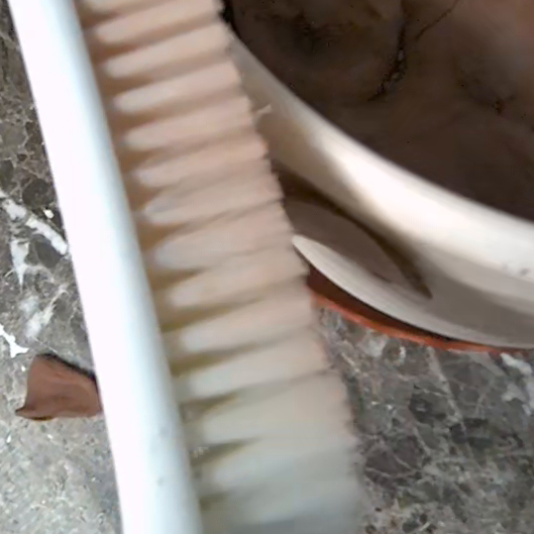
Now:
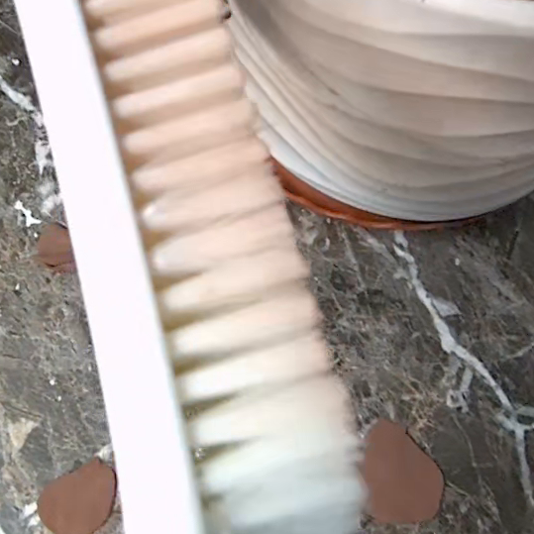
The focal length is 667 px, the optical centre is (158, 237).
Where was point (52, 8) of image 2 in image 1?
moved
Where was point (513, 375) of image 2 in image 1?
out of view
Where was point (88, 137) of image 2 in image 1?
moved
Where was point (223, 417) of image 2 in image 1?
moved
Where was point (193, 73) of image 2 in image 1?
moved
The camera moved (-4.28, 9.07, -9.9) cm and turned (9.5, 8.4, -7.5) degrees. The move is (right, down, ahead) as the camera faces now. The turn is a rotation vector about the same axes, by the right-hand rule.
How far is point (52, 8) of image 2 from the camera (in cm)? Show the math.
Match in image 1: it moved, so can't triangulate
Estimated depth: about 9.8 cm
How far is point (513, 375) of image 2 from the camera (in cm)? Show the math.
Match in image 1: out of view, so can't triangulate
Estimated depth: about 32.6 cm
